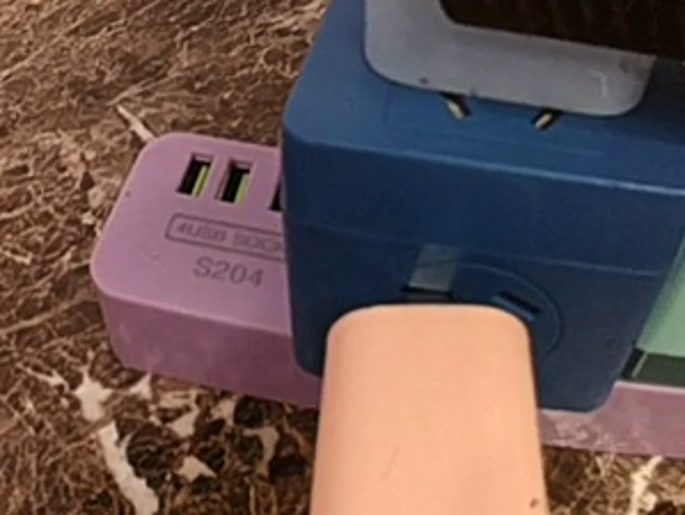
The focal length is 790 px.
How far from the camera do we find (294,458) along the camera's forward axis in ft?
0.553

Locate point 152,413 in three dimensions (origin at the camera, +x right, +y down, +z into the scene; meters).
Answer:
(-0.043, 0.036, 0.173)

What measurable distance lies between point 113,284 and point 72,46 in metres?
0.128

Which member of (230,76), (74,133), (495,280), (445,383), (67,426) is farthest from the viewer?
(230,76)

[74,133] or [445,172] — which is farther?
[74,133]

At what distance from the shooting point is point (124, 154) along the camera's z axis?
220 mm

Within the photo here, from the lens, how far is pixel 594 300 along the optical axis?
11.4cm

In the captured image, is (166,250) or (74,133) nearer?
(166,250)

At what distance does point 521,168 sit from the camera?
3.93 inches

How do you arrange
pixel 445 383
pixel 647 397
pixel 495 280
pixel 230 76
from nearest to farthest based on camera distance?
pixel 445 383
pixel 495 280
pixel 647 397
pixel 230 76

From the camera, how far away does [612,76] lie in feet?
0.318

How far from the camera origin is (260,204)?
0.167 meters

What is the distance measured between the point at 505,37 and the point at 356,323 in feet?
0.134

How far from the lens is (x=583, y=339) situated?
0.121m

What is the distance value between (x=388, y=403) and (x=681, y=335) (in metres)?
0.069

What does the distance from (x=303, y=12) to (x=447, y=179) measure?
7.18 inches

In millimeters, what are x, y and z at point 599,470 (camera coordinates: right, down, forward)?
(57, 50, 169)

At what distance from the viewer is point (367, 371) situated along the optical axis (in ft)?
0.301

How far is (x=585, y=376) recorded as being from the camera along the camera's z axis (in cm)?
12.7

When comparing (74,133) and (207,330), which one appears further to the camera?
(74,133)

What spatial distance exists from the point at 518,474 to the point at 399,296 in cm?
4.5

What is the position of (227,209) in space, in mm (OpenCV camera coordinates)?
(-24, -10, 166)

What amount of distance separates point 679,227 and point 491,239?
0.027m
